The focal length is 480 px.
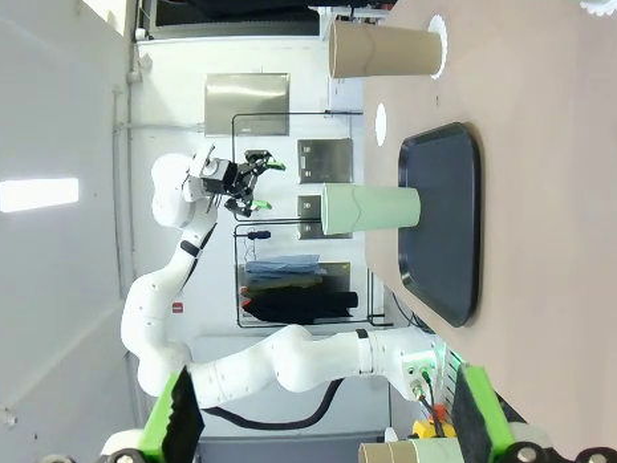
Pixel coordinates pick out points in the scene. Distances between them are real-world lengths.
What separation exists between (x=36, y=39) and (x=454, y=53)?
272.8cm

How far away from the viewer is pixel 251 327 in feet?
14.588

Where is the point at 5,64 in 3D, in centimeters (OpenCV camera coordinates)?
(-161.2, -89.8, 210.8)

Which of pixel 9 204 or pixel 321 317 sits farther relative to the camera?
pixel 321 317

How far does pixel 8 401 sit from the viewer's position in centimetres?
206.7

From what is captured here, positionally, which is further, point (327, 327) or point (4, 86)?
point (327, 327)

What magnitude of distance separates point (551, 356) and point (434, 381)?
0.707 metres

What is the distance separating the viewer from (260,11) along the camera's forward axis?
2.511 metres

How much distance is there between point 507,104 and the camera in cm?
46.5

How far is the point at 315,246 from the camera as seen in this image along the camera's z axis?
4.364 metres

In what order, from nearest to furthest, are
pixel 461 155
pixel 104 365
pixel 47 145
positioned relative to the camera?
pixel 461 155
pixel 47 145
pixel 104 365

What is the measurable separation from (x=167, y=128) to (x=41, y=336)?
7.951 ft

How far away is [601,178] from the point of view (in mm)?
316

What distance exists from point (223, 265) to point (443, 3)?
13.041 ft

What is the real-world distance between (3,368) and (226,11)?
224.1 centimetres

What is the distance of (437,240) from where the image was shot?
27.22 inches

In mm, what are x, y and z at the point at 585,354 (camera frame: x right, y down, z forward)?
(224, 99, 336)

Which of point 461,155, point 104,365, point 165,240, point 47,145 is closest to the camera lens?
point 461,155

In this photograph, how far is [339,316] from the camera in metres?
4.363

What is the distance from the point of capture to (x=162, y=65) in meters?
4.316

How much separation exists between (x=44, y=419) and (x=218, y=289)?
221.4 cm

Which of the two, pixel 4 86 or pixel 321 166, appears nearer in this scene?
pixel 4 86

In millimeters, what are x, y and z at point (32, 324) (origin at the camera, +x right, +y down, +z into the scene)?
(-1595, 524, 2432)
